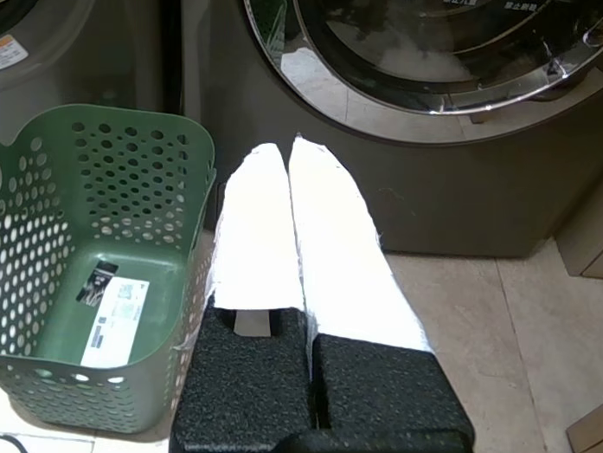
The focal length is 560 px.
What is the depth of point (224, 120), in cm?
84.6
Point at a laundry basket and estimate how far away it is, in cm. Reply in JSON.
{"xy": [62, 307], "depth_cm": 91.3}
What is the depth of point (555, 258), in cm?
106.1
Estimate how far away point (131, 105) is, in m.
0.867
